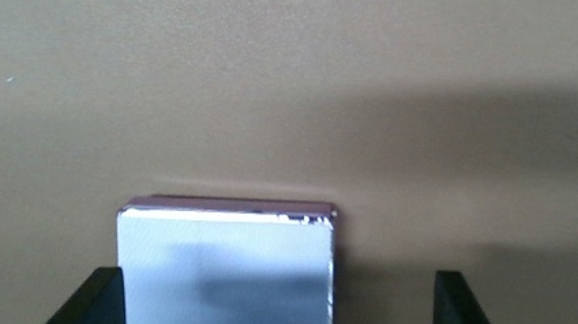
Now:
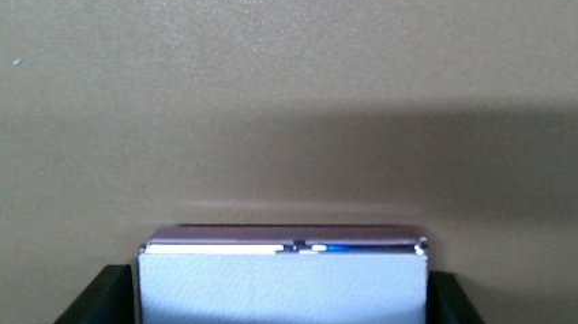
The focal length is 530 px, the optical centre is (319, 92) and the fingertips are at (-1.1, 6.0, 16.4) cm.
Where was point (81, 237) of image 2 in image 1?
[66, 213]
